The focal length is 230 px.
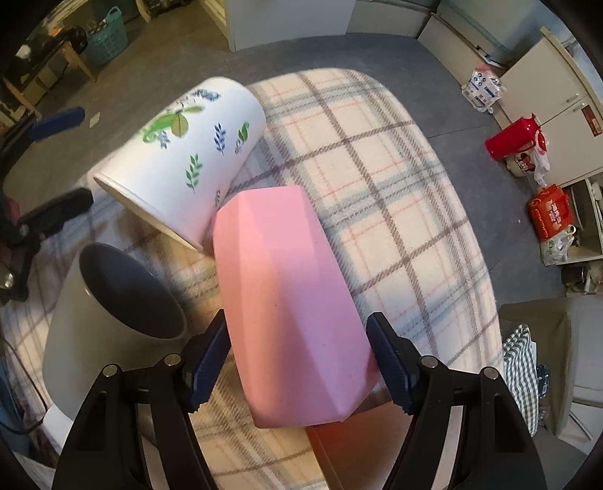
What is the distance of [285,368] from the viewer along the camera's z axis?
3.01 inches

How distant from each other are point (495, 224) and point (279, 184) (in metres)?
1.09

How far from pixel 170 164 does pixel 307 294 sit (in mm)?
75

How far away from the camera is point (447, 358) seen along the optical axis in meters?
0.14

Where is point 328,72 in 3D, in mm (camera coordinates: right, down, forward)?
(24, -162, 161)

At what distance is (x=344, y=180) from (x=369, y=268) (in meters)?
0.06

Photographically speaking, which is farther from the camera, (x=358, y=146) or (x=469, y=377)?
(x=358, y=146)

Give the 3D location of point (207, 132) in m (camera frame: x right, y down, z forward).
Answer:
(-0.042, -0.054, 0.087)

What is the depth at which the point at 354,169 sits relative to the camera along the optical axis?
0.15 m

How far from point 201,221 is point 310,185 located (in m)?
0.08

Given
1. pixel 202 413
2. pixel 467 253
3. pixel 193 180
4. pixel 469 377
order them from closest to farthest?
pixel 469 377 → pixel 193 180 → pixel 202 413 → pixel 467 253

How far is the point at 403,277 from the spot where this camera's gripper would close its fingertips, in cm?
7.1

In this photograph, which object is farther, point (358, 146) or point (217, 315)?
point (358, 146)

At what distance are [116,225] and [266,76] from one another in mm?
906

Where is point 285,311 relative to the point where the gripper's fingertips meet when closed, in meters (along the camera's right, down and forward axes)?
(-0.007, -0.016, -0.047)

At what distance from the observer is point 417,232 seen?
150mm

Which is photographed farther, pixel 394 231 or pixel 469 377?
pixel 394 231

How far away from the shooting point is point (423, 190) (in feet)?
0.51

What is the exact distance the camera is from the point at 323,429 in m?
0.12

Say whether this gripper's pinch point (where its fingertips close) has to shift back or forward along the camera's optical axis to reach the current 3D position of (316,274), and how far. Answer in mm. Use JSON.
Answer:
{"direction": "back", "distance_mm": 37}

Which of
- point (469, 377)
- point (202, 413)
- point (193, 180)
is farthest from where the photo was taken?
point (202, 413)

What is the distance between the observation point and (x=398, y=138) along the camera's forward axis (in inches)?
6.21

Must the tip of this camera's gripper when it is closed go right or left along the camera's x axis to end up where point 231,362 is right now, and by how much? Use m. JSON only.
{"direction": "left", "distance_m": 0.045}

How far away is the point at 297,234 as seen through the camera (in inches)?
3.71

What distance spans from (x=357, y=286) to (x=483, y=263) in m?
0.12

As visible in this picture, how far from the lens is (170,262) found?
5.20 inches

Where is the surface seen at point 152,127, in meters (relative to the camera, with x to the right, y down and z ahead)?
(-0.067, -0.056, 0.077)
